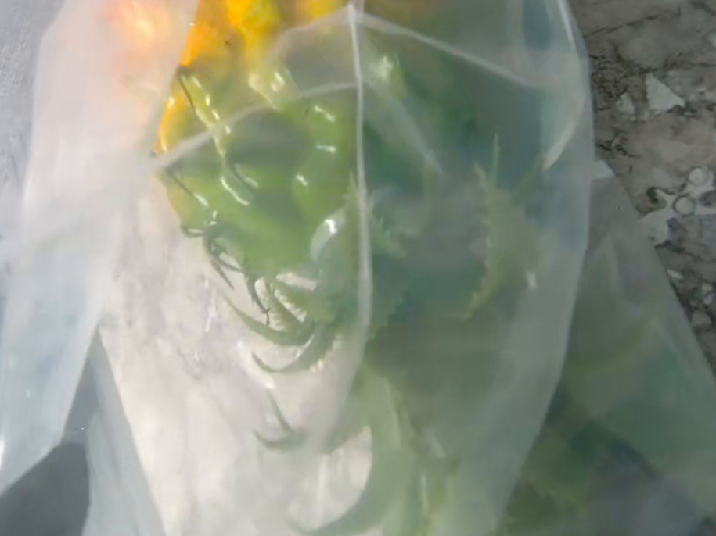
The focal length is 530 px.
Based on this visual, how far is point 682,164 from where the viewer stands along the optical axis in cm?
14.7

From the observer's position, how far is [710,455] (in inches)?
5.62

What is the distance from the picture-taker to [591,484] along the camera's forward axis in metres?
0.145

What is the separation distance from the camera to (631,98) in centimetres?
15.7

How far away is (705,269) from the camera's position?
0.144 metres

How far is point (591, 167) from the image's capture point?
0.162 m

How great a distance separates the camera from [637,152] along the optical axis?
0.155 metres

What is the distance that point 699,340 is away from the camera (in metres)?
0.145
